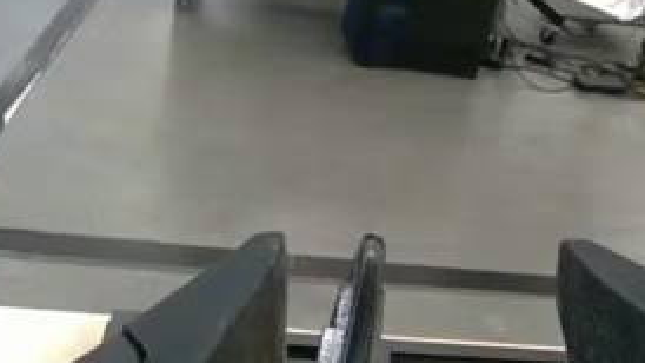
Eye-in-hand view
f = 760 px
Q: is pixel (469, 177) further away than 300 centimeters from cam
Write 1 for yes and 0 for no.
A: 0
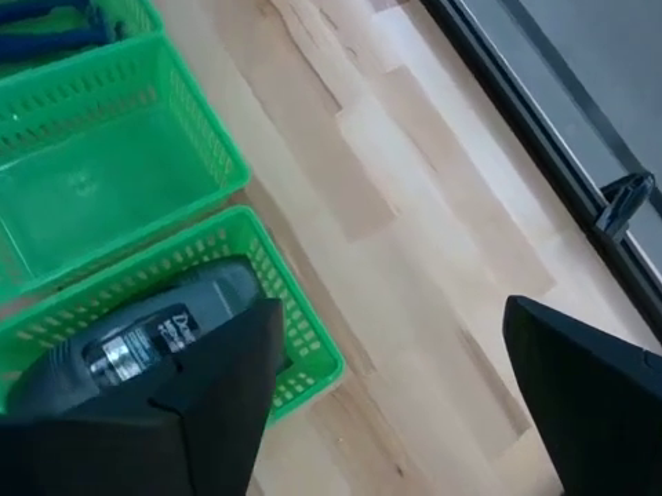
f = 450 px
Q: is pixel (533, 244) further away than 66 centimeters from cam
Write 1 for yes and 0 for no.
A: 0
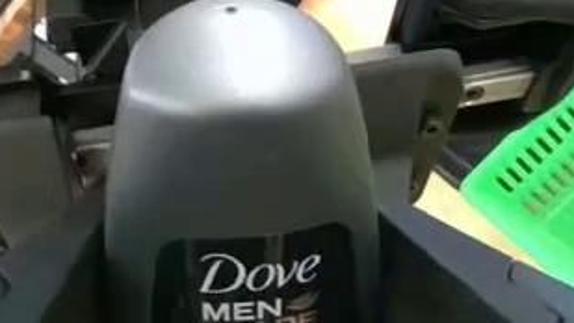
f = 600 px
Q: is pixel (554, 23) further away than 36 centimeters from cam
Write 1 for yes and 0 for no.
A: 0
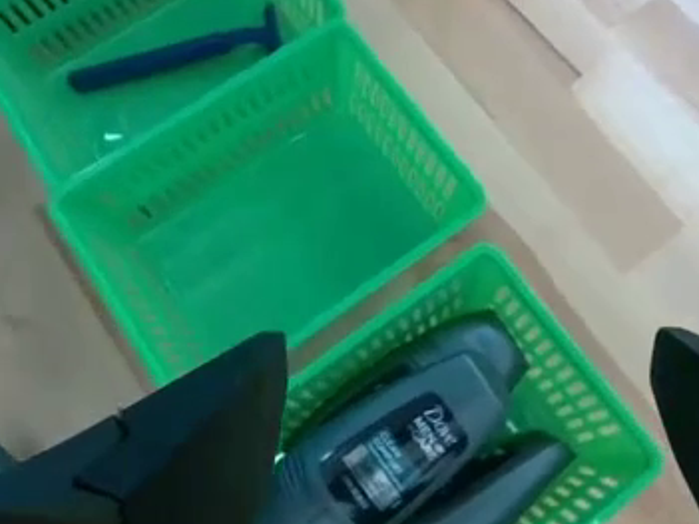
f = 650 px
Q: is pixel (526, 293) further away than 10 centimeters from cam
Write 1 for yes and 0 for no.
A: 1
